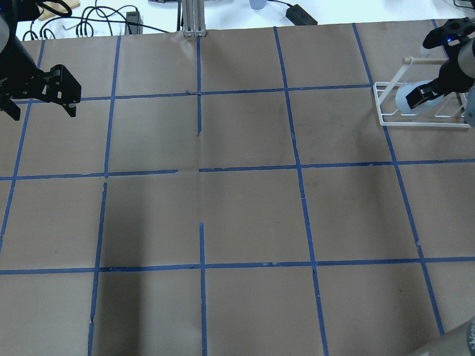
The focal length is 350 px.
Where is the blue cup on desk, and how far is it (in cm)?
(257, 3), 119.1 cm
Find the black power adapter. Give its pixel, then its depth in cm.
(295, 14), 116.4 cm
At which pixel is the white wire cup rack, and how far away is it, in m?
(408, 62), 0.778 m
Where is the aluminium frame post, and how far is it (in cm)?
(194, 10), 97.7 cm
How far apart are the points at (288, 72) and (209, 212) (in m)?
0.48
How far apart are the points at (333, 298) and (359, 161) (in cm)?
34.4
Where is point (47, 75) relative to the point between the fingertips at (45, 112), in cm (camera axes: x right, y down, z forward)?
4.5, -3.2, -9.7
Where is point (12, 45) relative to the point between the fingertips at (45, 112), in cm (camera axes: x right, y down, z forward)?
2.9, -5.0, -15.8
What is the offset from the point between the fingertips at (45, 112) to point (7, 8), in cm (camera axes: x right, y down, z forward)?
0.9, -10.5, -13.3
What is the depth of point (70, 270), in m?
0.80
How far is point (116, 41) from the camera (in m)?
1.08
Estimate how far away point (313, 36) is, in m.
1.04
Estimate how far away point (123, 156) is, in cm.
91.1
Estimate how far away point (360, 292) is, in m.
0.74
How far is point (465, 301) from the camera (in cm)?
73.2
